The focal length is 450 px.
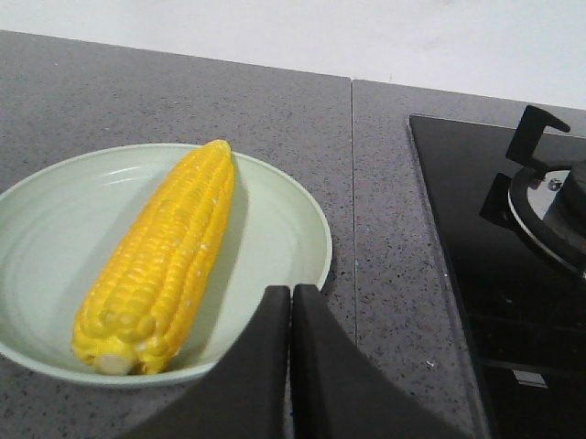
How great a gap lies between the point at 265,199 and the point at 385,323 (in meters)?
0.118

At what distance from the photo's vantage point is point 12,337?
0.216 meters

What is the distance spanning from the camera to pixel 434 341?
0.819 feet

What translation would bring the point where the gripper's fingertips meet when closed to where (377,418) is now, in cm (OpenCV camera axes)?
(1.2, -0.1, -5.8)

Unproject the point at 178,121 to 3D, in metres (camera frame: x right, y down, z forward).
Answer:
(-0.109, -0.081, 0.430)

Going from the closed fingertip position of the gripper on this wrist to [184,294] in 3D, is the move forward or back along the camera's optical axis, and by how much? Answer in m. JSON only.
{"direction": "forward", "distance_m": 0.093}

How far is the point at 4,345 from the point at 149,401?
0.220 ft

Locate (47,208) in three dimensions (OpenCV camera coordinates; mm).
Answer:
(-153, 2, 285)

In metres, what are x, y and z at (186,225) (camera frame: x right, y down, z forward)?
(-0.056, 0.010, 0.238)

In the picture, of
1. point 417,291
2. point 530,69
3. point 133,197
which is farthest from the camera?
point 530,69

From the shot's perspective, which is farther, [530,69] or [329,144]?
[530,69]

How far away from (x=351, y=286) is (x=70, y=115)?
1.008 ft

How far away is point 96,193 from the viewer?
1.011 ft

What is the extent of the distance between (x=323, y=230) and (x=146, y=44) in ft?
1.442

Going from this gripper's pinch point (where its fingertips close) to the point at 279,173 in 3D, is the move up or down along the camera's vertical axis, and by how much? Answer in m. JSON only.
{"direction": "up", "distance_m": 0.054}

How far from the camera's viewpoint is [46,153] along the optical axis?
0.359 m

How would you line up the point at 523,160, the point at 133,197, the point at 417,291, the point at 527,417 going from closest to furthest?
1. the point at 527,417
2. the point at 417,291
3. the point at 133,197
4. the point at 523,160

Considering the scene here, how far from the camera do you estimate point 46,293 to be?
9.40 inches

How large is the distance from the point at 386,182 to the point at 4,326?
0.281 m

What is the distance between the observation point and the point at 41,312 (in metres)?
0.230

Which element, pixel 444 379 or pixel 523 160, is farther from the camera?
pixel 523 160

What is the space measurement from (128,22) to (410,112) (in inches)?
14.50

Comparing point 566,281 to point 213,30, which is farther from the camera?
point 213,30

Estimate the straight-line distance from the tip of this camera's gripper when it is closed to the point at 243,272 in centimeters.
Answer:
14.7

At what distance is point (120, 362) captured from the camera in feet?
0.625

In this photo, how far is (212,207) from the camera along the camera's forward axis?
10.15 inches

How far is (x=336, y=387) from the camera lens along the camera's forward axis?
7.2 cm
